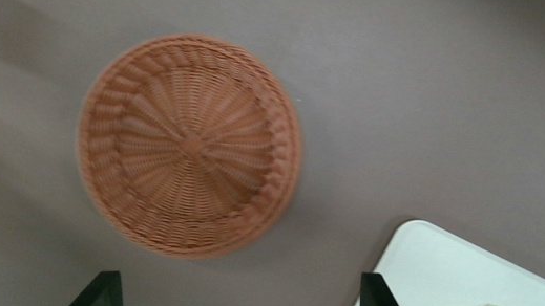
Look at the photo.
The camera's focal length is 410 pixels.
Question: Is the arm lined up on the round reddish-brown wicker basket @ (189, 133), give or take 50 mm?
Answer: No

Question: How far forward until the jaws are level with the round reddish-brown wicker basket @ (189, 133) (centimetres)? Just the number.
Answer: 41.0

